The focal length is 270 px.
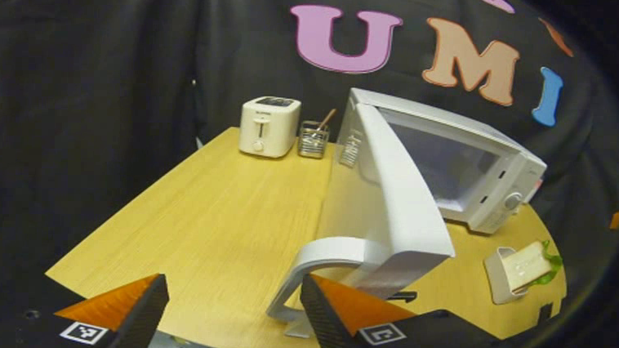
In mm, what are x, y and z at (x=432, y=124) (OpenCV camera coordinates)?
(222, -97, 419)

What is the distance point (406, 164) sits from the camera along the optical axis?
20.3 centimetres

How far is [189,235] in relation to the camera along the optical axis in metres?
0.354

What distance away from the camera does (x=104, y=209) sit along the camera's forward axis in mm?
563

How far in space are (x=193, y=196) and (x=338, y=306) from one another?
1.344ft

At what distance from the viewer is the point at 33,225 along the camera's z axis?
334 millimetres

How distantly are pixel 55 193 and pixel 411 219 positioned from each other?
690 mm

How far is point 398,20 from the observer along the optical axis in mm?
613

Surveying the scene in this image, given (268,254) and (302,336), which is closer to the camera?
(302,336)

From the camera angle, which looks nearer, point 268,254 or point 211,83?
point 268,254

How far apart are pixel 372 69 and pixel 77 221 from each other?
38.41 inches

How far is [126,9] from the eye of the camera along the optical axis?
40.5 centimetres

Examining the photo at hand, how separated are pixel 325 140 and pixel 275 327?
0.575 metres

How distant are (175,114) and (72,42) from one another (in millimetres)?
458

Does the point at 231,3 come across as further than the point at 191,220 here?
Yes

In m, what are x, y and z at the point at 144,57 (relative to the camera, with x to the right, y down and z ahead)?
(-0.418, -0.377, 0.541)

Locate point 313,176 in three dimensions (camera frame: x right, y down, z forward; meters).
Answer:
(0.011, 0.005, 0.621)

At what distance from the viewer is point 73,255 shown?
0.791ft

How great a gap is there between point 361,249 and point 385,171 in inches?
2.55

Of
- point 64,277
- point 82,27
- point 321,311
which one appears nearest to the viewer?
point 321,311

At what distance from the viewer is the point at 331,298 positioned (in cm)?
11.6

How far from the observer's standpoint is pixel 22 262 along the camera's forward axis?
29.6 cm

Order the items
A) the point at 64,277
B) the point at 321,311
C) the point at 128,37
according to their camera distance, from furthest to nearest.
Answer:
the point at 128,37, the point at 64,277, the point at 321,311
